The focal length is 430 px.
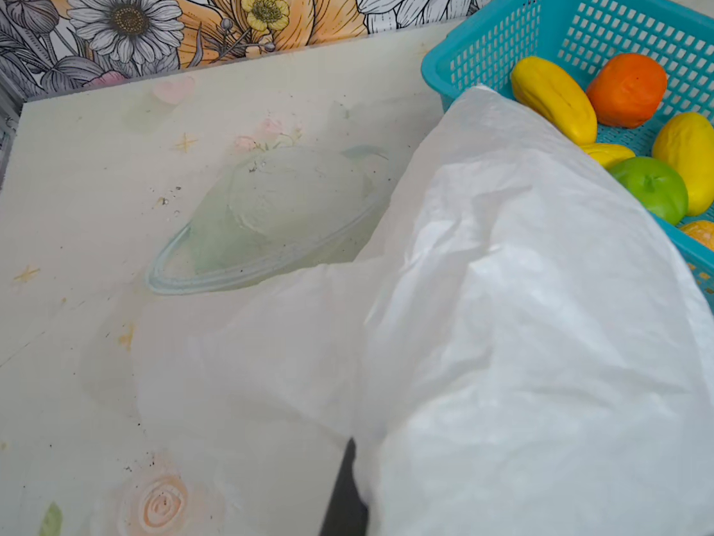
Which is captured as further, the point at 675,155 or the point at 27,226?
the point at 27,226

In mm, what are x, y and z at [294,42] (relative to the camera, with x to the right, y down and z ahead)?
(-89, -304, 593)

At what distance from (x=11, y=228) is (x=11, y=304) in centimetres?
8.9

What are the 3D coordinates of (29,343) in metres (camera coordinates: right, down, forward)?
(-0.293, 0.060, 0.410)

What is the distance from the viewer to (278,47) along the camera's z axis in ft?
1.955

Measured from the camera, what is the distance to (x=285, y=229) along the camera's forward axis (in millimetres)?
446

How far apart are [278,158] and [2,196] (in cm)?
30.3

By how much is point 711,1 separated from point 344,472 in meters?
0.820

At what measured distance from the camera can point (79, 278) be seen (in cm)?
43.6

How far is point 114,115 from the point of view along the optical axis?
53.3 centimetres

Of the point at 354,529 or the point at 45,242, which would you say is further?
the point at 45,242

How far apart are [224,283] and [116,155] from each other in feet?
0.723

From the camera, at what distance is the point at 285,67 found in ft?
1.829

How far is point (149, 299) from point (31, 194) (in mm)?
202

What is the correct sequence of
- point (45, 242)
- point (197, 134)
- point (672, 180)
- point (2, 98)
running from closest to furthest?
point (672, 180) < point (45, 242) < point (197, 134) < point (2, 98)

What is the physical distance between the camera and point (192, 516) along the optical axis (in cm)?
34.4

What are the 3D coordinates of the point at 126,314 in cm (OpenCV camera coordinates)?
(-21.2, 3.7, 41.7)

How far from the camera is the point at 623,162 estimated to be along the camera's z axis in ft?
1.250

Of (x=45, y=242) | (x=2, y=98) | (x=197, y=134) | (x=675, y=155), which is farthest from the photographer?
(x=2, y=98)

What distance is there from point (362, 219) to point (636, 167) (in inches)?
10.19

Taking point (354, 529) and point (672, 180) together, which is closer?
point (354, 529)

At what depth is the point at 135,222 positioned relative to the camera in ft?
1.516

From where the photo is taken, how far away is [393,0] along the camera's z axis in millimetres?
569
